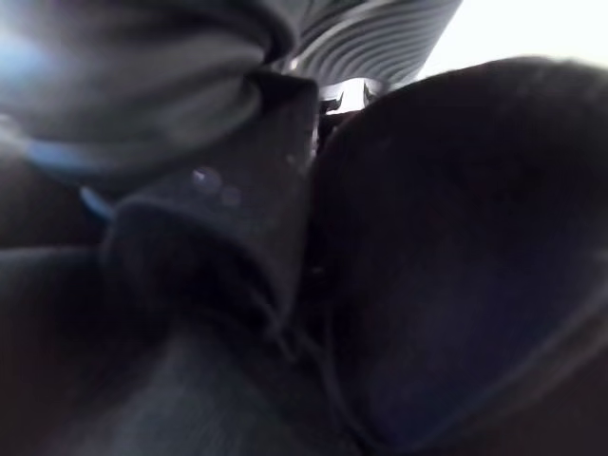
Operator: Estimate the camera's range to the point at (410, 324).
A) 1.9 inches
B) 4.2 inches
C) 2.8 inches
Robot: C)
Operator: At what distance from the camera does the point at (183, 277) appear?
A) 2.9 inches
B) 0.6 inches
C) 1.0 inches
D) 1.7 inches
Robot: A)
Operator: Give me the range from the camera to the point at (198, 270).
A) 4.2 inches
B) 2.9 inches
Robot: B)
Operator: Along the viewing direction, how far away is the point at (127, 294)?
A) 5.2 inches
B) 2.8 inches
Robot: B)
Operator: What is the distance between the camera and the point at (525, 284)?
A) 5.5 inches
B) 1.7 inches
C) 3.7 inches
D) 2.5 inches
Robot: D)
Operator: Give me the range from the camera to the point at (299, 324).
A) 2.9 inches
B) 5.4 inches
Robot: A)
